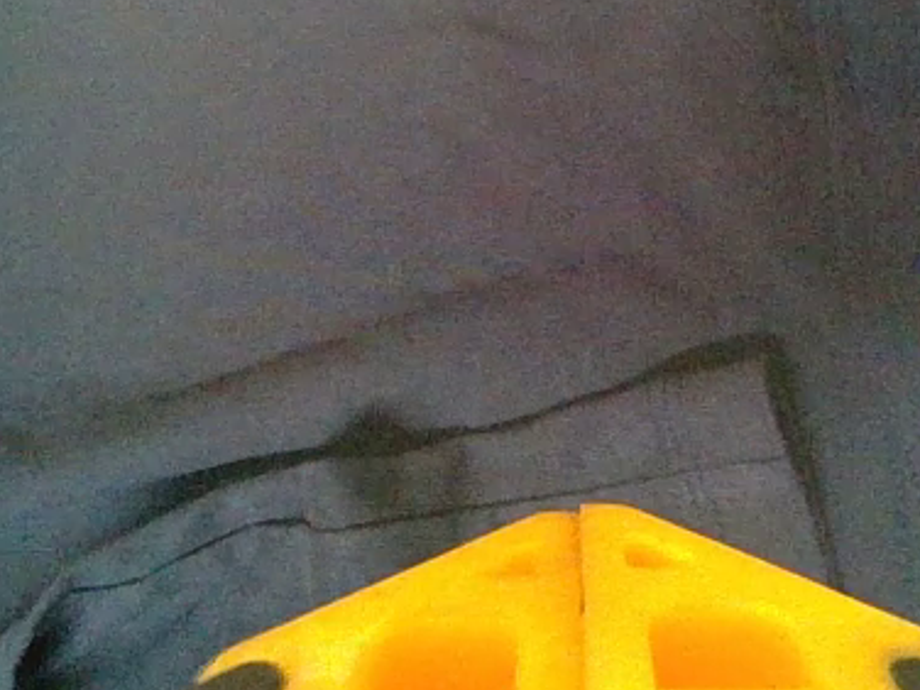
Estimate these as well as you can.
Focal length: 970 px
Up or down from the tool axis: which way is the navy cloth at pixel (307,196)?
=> Down.
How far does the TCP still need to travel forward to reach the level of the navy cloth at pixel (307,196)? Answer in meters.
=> Roughly 0.144 meters.
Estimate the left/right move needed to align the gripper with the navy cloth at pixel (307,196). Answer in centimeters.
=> 6.4 centimeters left.
